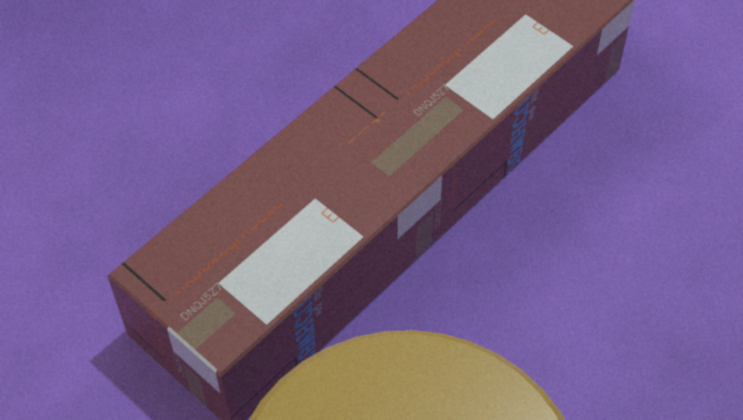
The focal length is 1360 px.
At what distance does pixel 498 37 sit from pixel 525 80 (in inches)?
0.76

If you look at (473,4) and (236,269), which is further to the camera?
(473,4)

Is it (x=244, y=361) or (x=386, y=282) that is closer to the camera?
(x=244, y=361)

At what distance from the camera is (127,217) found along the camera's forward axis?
1.484ft

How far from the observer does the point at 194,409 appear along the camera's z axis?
0.414 meters

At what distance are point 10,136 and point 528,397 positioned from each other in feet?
0.810

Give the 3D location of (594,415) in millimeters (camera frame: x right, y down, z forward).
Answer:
(67, 62, 412)

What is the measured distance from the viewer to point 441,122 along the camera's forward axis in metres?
0.425

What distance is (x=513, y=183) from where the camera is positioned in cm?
45.8

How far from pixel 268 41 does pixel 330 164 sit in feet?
0.305

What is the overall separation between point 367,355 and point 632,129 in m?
0.203

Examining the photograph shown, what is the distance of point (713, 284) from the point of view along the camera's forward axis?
0.437m

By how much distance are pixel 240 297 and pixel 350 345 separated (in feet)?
0.320

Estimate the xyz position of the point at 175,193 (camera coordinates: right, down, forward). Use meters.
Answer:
(-0.066, -0.005, 0.457)

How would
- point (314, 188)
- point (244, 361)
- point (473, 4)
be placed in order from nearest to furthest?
point (244, 361) → point (314, 188) → point (473, 4)

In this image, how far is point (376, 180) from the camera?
0.413 metres

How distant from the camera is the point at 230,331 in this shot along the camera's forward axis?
38.6 centimetres

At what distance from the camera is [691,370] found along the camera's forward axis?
0.420 meters

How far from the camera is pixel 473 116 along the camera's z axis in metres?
0.426

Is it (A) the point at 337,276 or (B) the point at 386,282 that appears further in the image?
(B) the point at 386,282

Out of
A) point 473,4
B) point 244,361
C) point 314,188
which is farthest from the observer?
point 473,4

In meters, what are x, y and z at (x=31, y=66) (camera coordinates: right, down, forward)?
(-0.121, -0.052, 0.488)

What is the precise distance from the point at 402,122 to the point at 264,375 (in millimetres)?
90
